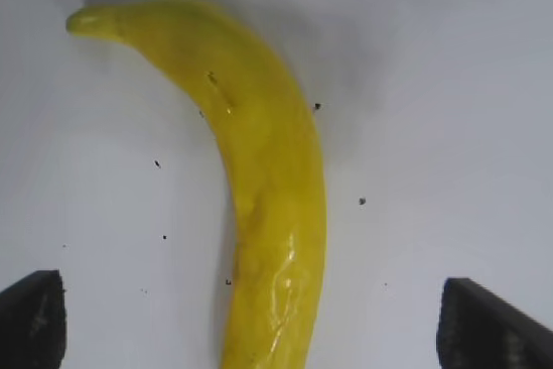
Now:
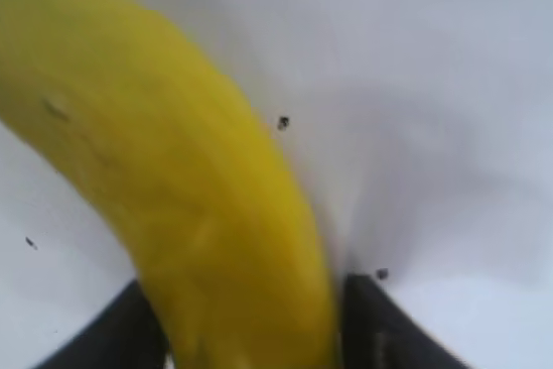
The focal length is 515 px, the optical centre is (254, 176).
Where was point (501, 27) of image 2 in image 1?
[442, 67]
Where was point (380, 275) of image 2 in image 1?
[360, 201]
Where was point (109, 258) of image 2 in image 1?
[204, 175]
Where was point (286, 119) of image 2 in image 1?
[319, 104]
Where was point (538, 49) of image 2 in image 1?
[461, 81]
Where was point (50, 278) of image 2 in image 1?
[167, 184]
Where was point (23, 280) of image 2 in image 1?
[150, 184]
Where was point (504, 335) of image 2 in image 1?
[432, 244]
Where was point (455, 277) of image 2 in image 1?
[407, 206]
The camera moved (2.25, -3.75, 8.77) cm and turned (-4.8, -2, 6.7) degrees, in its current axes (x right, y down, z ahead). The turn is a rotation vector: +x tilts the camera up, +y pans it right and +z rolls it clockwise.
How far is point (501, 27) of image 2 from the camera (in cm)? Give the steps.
Same point in image 1: (442, 67)
Lens distortion: small
Without the rotation = (442, 67) rotated by (4.8, 2, -6.7) degrees = (450, -4)
Shift in x = 450 - 501 = -51 px
Pixels from centre = 450 - 254 = 196 px
Depth = (focal length * move right - pixels from centre * move ahead) / shift = (515 * 2.25 - 196 * 8.77) / (-51) = (1158.75 - 1718.92) / (-51) = -560.17 / (-51) = 11.0 cm
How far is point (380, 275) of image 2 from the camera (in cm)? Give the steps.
Same point in image 1: (360, 201)
Lens distortion: small
Without the rotation = (360, 201) rotated by (4.8, 2, -6.7) degrees = (379, 144)
Shift in y = 144 - 275 = -131 px
Pixels from centre = 144 - 176 = -32 px
Depth = (focal length * move down - pixels from centre * move ahead) / shift = (515 * (-3.75) - (-32) * 8.77) / (-131) = (-1931.25 - (-280.64)) / (-131) = -1650.61 / (-131) = 12.6 cm
